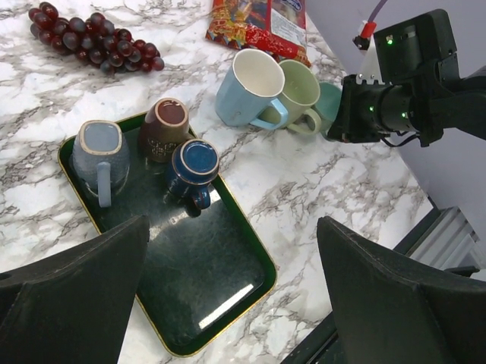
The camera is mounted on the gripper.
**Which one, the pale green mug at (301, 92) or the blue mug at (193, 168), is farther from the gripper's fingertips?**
The pale green mug

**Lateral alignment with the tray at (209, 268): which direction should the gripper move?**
Left

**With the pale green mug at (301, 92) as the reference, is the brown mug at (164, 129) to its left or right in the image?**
Left

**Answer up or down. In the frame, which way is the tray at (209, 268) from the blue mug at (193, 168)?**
Down

